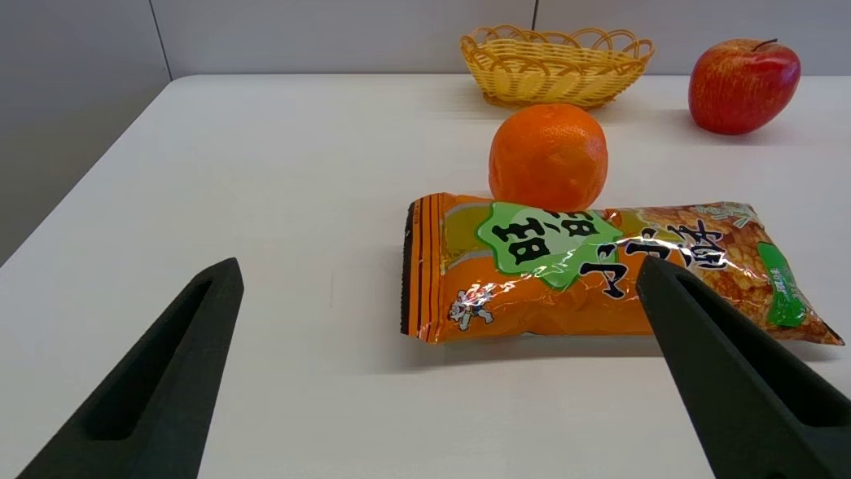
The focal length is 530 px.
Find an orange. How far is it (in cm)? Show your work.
Location: (550, 155)
Edges: (489, 157), (607, 157)
Span in the image = 607 - 489 = 118 px
Physical span ≈ 7.2 cm
Distance = focal length × physical span / span in the image = 530 × 7.2 / 118 = 32.3 cm
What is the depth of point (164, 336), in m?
0.09
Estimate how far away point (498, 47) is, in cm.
53.6
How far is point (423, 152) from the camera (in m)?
0.45
